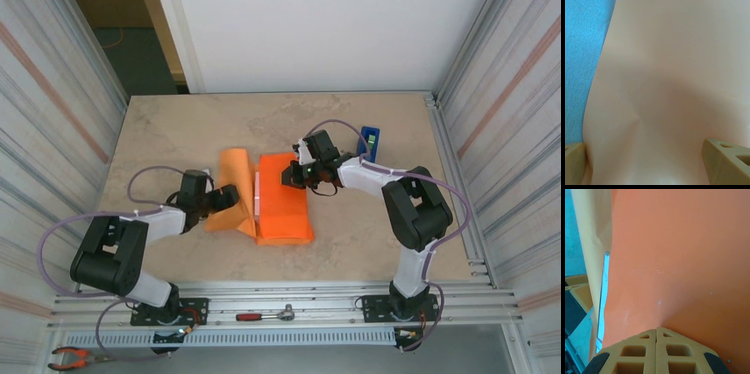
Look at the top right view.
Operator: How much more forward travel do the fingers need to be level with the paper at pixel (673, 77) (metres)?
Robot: 0.033 metres
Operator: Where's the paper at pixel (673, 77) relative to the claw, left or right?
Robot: right
